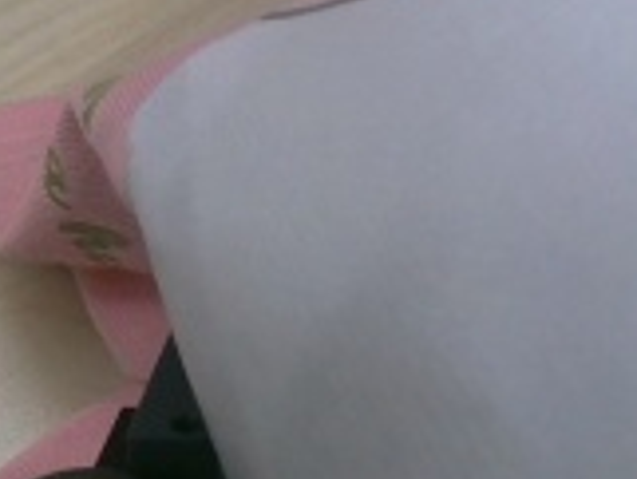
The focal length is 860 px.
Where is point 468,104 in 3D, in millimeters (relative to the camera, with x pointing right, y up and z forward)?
(10, 9, 61)

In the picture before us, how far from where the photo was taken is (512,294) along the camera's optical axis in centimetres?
5.6

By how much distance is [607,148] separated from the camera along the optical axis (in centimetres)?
5.6

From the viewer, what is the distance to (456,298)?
5.7cm

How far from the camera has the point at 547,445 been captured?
0.053 metres

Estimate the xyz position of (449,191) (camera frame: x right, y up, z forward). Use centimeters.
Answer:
(0.9, 0.3, 5.9)

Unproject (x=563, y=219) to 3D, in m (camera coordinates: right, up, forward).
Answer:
(0.016, 0.001, 0.056)

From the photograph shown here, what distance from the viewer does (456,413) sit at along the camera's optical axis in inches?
2.19

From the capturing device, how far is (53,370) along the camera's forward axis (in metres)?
0.141

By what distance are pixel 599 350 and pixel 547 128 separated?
0.60 inches

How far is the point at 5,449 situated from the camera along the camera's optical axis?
13.3cm

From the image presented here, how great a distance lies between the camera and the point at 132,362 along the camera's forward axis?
13.5 cm

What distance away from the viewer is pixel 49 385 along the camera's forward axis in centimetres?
13.9
